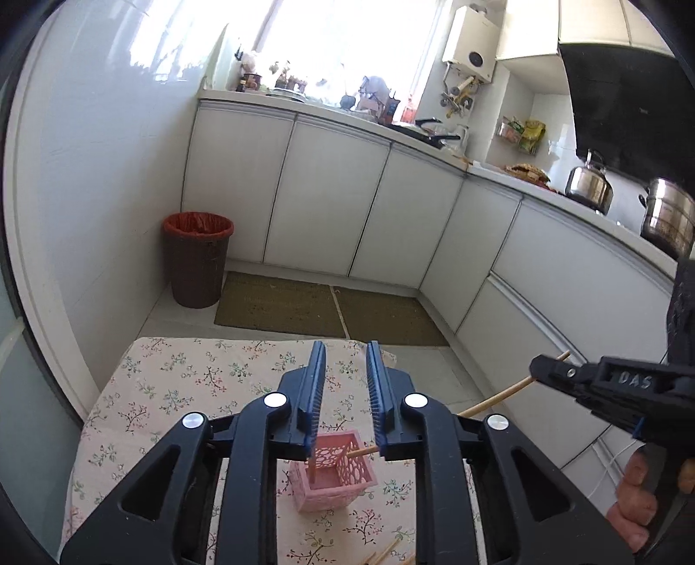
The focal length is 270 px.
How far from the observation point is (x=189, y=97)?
24.88 inches

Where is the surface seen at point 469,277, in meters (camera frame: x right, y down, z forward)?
(0.511, -0.028, 1.046)

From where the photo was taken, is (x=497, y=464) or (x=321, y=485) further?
(x=321, y=485)

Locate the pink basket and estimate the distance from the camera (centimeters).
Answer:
(332, 476), 29.0 centimeters

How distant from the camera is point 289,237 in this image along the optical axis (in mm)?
1108

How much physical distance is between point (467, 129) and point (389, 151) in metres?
0.818

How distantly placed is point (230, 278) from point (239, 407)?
856 millimetres

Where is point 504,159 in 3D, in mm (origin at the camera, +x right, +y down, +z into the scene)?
(964, -769, 1313)

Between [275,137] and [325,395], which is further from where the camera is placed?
[275,137]

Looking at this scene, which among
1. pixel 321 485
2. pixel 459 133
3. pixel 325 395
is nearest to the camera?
pixel 321 485

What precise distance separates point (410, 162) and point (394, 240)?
1.196ft

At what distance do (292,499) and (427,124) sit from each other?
5.045 ft

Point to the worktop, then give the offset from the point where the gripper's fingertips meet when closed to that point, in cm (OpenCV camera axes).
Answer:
(174, 391), offset (-27.0, 13.3, 19.9)

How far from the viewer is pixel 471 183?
3.505ft

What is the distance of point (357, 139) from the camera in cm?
94.7

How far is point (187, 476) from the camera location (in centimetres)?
4.4

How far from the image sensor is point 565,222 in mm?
616

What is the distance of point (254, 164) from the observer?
2.997 ft

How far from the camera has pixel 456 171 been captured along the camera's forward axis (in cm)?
109.4
